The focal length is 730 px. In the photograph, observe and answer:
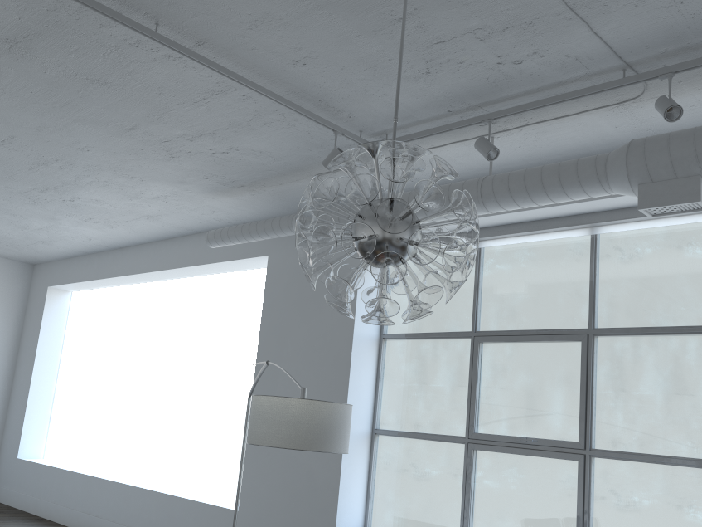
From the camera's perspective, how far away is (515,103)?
4.14 m

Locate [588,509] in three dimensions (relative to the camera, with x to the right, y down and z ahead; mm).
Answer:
(1478, 1537, 4618)

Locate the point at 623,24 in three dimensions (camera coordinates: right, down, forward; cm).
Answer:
(120, -105, 331)

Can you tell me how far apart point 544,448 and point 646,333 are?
1.00 metres

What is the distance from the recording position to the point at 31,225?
801 cm

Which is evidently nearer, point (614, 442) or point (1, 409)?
point (1, 409)

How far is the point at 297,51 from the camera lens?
378cm

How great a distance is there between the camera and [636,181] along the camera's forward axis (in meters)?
3.80

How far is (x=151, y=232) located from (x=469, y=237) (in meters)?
6.09

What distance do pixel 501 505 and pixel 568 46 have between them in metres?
14.6

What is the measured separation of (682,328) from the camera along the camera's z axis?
4488 mm

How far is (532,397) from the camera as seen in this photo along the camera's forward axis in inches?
676

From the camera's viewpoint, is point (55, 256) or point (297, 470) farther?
point (55, 256)

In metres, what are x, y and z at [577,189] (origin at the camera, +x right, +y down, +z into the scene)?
(1.23, -0.40, 4.06)

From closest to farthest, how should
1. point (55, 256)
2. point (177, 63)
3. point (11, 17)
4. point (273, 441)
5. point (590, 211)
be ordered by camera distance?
point (273, 441)
point (11, 17)
point (177, 63)
point (590, 211)
point (55, 256)

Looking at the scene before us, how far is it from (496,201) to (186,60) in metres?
1.94

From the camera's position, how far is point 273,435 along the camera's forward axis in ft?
9.57

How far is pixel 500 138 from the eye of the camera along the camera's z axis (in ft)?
15.2

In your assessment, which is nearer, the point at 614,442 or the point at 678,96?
the point at 678,96

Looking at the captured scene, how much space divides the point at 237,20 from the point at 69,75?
1327mm

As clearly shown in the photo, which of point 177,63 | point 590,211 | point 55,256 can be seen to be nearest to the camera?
point 177,63

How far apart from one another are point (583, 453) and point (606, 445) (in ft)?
46.8

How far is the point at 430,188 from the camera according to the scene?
2021mm
